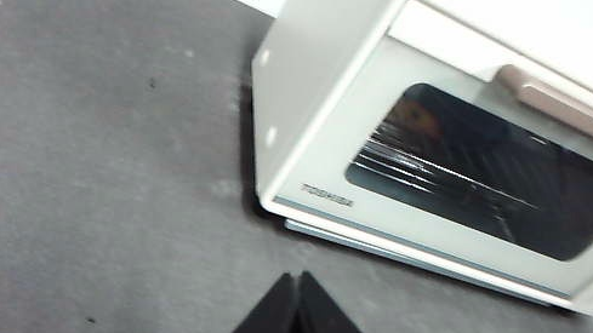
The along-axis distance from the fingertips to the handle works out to 20 centimetres.
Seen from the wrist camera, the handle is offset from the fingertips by 13 centimetres to the right.
